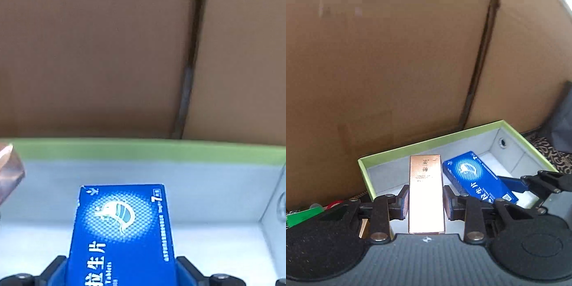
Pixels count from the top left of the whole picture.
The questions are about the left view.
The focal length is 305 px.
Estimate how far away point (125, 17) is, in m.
0.154
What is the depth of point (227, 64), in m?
0.166
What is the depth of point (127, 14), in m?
0.152
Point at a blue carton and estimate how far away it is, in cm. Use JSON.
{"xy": [123, 263], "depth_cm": 11.8}
